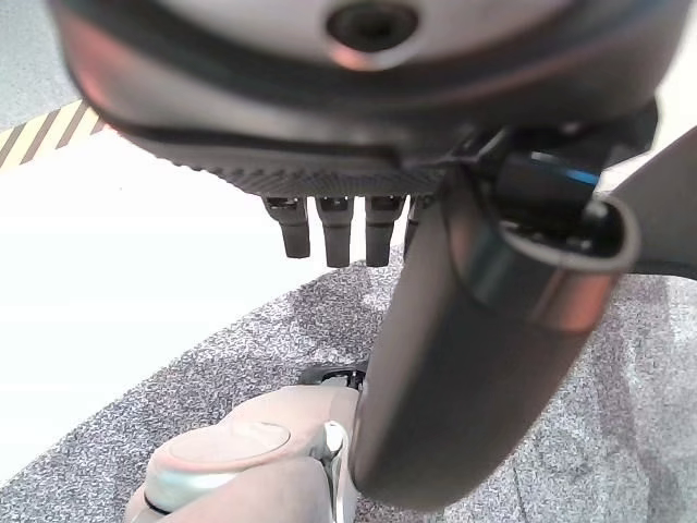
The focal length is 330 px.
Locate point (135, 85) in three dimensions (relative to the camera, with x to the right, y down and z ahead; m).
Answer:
(-0.036, -0.030, 0.052)

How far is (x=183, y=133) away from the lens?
0.059 metres

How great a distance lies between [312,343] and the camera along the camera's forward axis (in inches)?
18.14

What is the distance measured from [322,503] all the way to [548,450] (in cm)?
45.5

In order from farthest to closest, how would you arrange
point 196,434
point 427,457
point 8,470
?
point 8,470
point 196,434
point 427,457

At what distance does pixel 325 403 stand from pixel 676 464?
586 millimetres

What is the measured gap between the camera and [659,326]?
52.4cm

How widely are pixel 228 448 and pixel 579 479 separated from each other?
0.521 meters

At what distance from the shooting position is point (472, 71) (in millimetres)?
49

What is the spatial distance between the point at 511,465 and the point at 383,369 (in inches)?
20.02

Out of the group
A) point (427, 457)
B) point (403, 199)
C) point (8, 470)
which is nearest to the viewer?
point (427, 457)

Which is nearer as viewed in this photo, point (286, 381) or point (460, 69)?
point (460, 69)

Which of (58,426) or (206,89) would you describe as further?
(58,426)

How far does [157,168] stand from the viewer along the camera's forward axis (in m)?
0.498

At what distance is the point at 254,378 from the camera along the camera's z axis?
44.6 cm

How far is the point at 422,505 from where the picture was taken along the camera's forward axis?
8.3 centimetres

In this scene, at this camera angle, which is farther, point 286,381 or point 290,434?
point 286,381

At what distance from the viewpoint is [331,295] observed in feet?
1.561

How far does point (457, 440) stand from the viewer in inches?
2.50

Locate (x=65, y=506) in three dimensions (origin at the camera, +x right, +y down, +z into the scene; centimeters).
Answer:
(-36.5, 28.5, 39.7)

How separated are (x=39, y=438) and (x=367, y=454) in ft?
1.802

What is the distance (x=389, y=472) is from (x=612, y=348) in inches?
22.90

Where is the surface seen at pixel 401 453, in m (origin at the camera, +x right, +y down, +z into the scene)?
(0.008, 0.039, 0.072)
